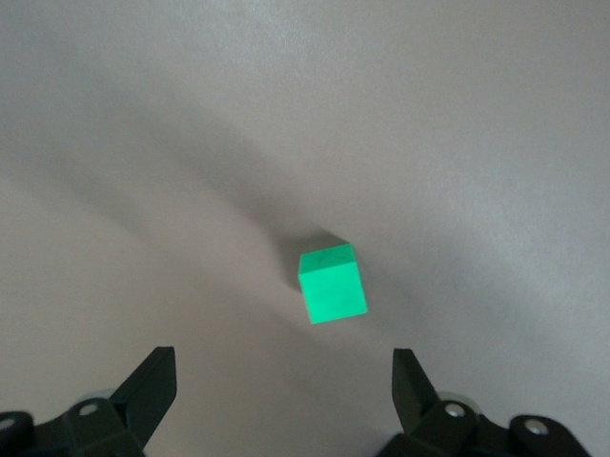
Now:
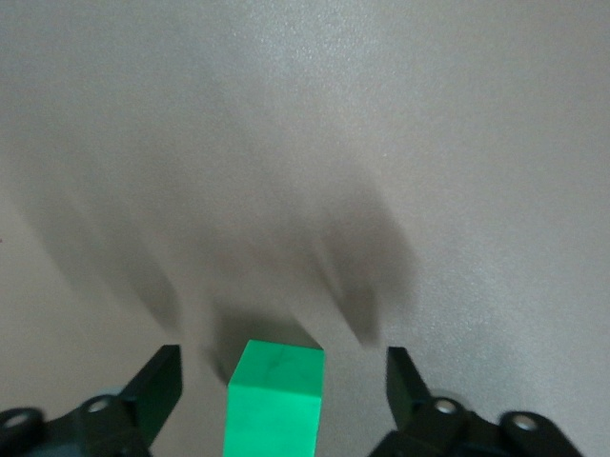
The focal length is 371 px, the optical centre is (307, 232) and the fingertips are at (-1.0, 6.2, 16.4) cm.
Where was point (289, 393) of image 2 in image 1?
[336, 266]
